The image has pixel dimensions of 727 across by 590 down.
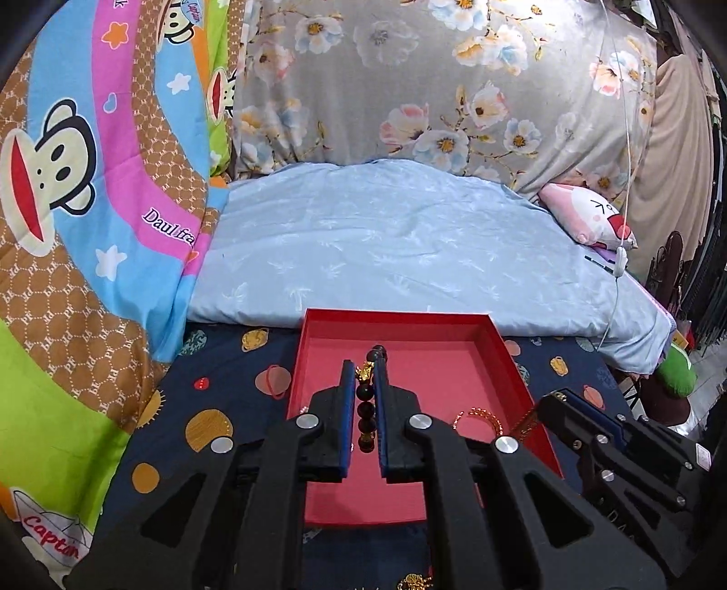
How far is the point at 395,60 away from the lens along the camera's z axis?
0.694 m

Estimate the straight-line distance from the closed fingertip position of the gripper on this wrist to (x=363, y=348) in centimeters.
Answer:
22.3

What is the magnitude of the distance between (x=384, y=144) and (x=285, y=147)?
1.246 ft

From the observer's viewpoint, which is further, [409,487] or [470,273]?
[470,273]

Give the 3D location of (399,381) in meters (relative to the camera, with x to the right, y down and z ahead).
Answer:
(0.042, 0.101, 0.313)

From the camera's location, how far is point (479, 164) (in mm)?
965

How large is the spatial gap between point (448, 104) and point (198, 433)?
1115 millimetres

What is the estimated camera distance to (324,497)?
7.75 inches

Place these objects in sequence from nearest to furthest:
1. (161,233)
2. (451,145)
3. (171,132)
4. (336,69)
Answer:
(161,233) < (171,132) < (336,69) < (451,145)

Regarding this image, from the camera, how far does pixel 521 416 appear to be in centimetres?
24.5

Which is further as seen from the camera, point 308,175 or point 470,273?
point 308,175

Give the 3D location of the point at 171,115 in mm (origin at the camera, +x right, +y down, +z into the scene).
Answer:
(-428, -401, 414)

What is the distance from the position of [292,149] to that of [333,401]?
3.530 ft

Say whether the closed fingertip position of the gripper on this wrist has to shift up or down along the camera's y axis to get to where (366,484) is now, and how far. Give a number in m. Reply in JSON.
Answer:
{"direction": "down", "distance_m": 0.137}

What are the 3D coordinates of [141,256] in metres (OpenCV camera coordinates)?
(-0.338, -0.058, 0.324)

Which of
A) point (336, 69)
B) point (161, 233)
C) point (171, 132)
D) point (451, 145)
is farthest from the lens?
point (451, 145)

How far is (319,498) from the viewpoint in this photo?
0.196 meters

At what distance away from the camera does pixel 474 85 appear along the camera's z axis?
730mm

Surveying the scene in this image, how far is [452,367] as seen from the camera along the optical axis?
0.334m

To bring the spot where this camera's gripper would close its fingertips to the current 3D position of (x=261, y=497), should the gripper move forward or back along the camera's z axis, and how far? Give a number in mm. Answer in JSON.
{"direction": "back", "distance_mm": 82}

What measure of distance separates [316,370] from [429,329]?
15.4cm

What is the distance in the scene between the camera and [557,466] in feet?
0.550

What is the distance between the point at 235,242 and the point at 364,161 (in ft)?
2.351

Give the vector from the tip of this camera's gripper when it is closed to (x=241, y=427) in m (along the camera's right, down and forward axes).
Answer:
(-0.125, 0.101, 0.112)

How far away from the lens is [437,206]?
0.762m

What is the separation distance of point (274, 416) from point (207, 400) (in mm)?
82

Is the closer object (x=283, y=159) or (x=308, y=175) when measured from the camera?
(x=308, y=175)
